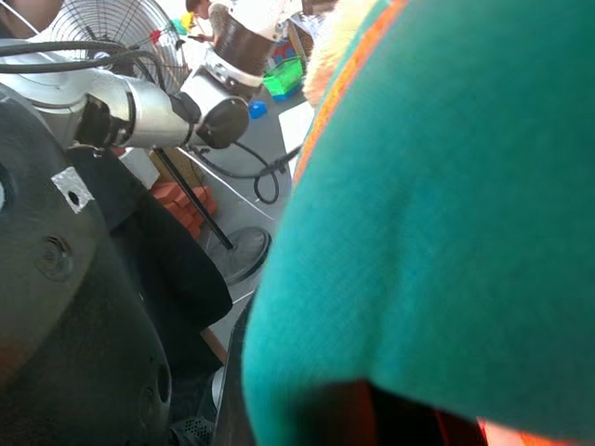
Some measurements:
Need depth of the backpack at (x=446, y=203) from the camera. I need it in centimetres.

Maybe 5.2 centimetres.

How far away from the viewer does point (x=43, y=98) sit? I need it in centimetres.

About 26.2 centimetres.

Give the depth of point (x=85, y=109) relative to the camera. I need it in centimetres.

The camera is 29.5 centimetres from point (x=85, y=109).

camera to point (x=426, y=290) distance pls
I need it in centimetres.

Maybe 5.4 centimetres.

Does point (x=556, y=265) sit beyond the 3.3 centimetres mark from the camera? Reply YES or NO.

YES

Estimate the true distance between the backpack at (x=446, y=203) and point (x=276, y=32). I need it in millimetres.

That's roughly 370 millimetres.

